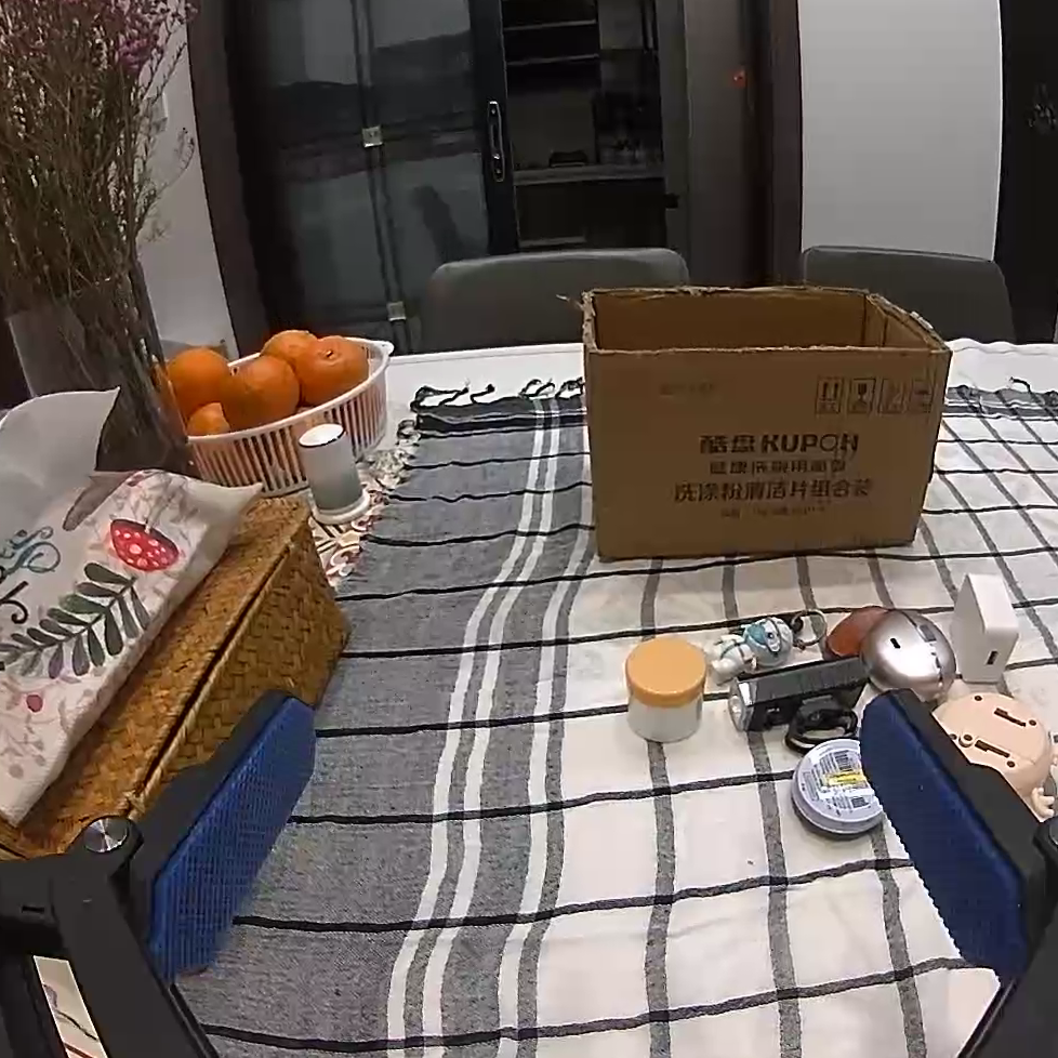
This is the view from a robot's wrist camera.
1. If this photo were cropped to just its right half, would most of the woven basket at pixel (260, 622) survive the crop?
no
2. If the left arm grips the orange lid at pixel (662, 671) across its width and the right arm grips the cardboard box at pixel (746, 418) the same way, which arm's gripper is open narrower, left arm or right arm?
left arm
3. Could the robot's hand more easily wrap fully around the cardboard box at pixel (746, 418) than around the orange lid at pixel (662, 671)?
no
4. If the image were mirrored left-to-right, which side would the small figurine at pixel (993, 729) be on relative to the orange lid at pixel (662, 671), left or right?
left
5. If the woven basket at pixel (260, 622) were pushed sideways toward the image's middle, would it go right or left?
right
